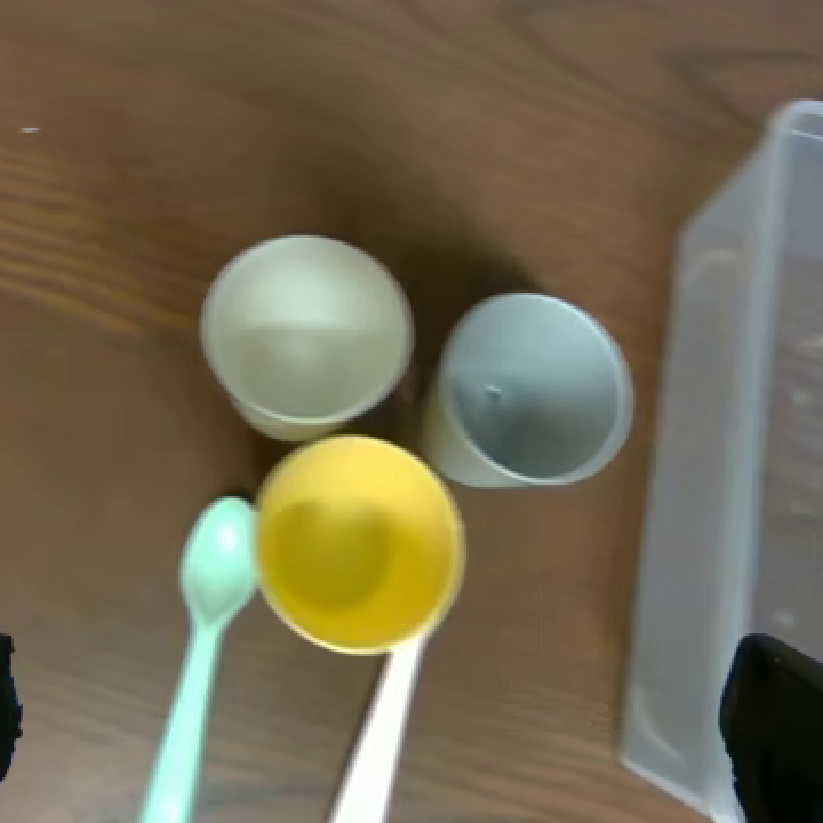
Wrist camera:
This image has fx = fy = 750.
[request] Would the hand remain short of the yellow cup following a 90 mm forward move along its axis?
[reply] yes
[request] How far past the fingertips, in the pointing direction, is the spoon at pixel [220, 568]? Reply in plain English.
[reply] Still 195 mm.
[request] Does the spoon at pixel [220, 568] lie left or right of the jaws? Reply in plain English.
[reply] Pretty sure it's left.
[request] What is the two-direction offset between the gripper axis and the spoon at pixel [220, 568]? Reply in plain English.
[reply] Go 61 mm to the left and 135 mm down.
